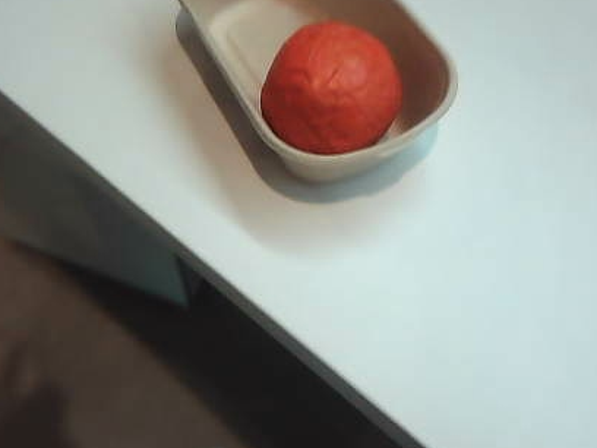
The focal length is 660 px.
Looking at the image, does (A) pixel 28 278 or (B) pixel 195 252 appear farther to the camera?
(A) pixel 28 278

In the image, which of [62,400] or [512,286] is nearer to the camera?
[512,286]

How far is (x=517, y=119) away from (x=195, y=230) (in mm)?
205

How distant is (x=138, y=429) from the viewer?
1.043 m

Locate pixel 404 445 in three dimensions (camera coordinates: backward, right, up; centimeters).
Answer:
(-33.5, 5.2, -10.9)

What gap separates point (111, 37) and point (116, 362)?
771mm

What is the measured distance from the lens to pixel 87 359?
1092 mm

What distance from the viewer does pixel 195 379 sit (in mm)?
1084

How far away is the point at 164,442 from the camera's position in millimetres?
1036

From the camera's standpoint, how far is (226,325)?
1.130 metres

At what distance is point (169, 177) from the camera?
1.255ft

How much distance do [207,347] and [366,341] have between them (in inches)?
31.76

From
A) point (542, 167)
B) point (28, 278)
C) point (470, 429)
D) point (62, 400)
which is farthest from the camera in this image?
point (28, 278)

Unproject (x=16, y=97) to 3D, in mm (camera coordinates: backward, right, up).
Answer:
(-406, -177, 80)

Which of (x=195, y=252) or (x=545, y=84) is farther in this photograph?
(x=545, y=84)

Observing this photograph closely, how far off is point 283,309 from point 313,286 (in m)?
0.021

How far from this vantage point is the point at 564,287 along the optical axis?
0.361 m

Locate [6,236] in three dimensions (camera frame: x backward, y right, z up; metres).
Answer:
(-1.189, -0.536, -0.023)

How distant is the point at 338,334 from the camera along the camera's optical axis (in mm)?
342

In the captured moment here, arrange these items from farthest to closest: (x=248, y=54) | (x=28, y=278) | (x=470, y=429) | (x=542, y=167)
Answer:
(x=28, y=278) > (x=248, y=54) > (x=542, y=167) > (x=470, y=429)

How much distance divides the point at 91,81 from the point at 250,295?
0.587 feet

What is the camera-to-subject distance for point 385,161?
1.293 feet

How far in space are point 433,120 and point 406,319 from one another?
0.339ft
